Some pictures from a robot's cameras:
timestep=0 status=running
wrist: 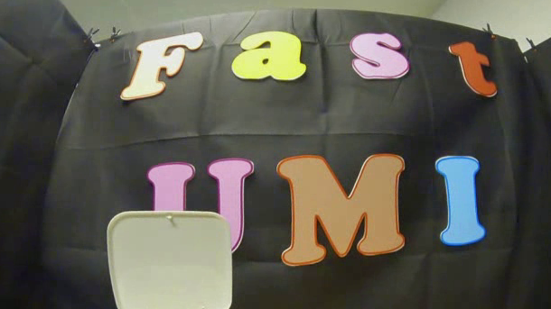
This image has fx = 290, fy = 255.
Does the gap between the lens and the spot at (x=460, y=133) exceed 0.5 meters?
Yes
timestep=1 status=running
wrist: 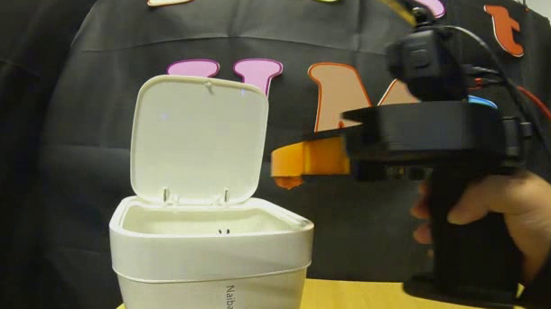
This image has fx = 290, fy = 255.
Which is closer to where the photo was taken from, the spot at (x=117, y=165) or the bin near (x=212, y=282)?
bin near (x=212, y=282)
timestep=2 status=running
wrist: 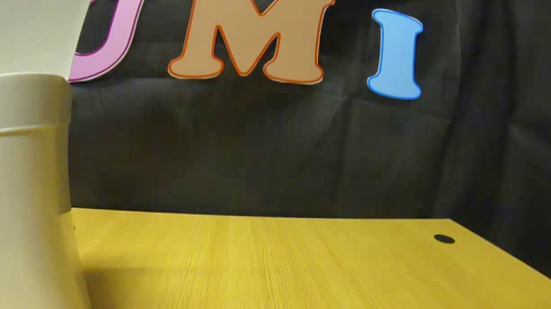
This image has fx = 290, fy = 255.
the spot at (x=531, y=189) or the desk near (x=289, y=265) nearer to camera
desk near (x=289, y=265)
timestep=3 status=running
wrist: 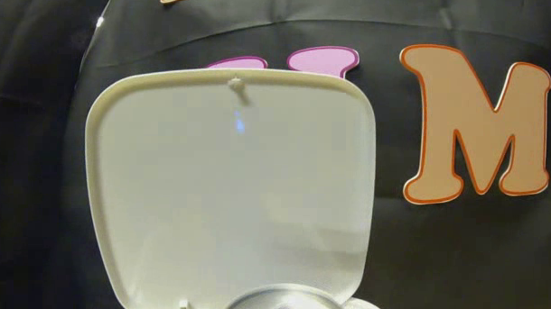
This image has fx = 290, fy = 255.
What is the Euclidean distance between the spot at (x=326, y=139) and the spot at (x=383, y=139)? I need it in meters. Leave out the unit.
0.295
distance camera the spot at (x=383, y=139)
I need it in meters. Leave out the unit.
0.433
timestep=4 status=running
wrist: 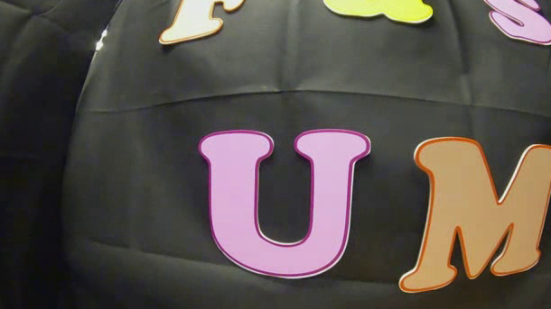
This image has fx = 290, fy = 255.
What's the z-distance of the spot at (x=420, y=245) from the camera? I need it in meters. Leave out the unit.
0.391
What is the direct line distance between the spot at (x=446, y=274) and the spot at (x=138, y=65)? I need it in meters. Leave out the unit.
0.822
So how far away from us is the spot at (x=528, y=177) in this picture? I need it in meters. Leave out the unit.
0.346
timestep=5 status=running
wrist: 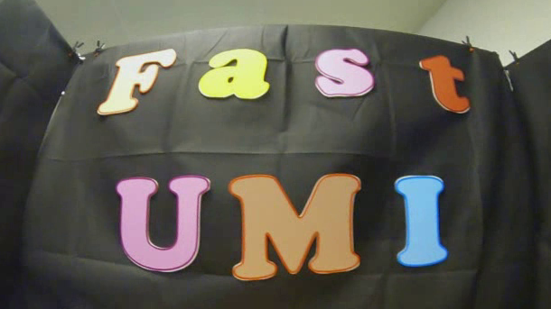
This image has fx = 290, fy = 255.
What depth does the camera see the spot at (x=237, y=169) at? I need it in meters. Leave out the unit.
0.733
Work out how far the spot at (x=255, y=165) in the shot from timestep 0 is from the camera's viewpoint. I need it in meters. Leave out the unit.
0.713
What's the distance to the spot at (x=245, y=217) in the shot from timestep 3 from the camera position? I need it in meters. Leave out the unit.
0.167
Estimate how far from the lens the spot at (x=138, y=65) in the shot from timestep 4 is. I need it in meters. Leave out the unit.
0.618
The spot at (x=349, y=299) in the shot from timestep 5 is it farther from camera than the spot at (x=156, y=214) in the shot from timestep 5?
No
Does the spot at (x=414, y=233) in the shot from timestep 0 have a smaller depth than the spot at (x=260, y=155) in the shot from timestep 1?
No
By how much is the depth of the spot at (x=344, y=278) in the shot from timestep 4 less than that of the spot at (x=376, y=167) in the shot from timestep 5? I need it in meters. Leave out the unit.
0.278
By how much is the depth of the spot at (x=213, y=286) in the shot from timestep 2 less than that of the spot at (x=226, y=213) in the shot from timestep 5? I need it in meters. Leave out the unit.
0.354
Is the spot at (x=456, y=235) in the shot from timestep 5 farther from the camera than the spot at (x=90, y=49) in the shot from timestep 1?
No
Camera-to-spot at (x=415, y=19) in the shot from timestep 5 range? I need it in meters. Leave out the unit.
1.802
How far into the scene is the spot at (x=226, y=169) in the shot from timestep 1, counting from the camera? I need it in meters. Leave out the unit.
0.395
